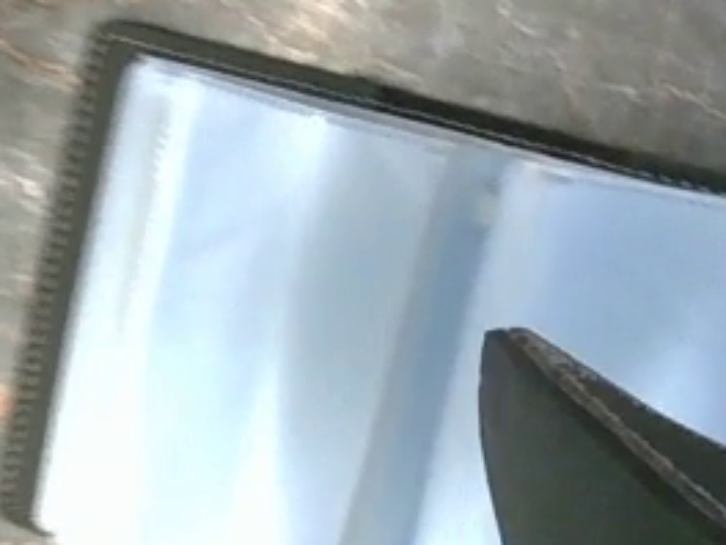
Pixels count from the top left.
Quick one: depth of pixel (92, 378)? (in centimetres) Format: JSON
=> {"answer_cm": 23.4}
What's the distance between pixel (235, 147) and pixel (708, 232)? (in centimetres) Format: JSON
=> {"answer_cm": 8.1}
Say how much deeper pixel (235, 147) sits than pixel (512, 417). (in centimetres) Format: JSON
=> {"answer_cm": 7.4}
Measure pixel (70, 100) to pixel (114, 243), straight line. (in centimetres) Format: JSON
=> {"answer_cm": 3.0}
How far is it from pixel (92, 378) over to pixel (512, 417)? (in centimetres) Format: JSON
=> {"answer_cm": 11.8}
From the camera's point of view, is pixel (70, 100) more than 50 centimetres away? Format: JSON
=> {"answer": false}
Pixel (257, 127): more than 50 centimetres from the lens or not? Format: JSON
=> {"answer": false}
